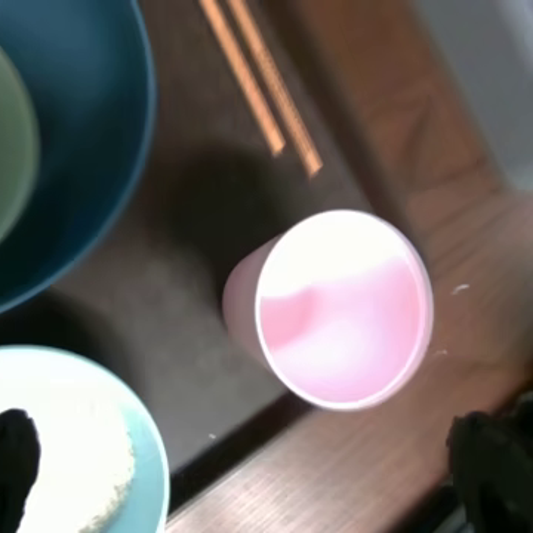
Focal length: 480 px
[request] How far left or right of the fingertips is the cup at (326, 293)?
[reply] Relative to the jaws, the side-to-side position of the cup at (326, 293) is 1.8 inches to the right.
[request] Gripper-to-blue bowl at (73, 42) alignment offset, please.
[reply] The gripper is lined up with the blue bowl at (73, 42) once it moves 3.1 inches to the left and 2.7 inches up.
[request] Robot, how far forward along the tool axis is the blue bowl at (73, 42) from your fingertips?
[reply] Counting only the direction the gripper points, the blue bowl at (73, 42) is ahead of the jaw tips by 6.7 inches.
[request] Suppose you drive the end effector forward by 4.8 inches. Would you still come up short of the cup at (326, 293)?
[reply] Yes
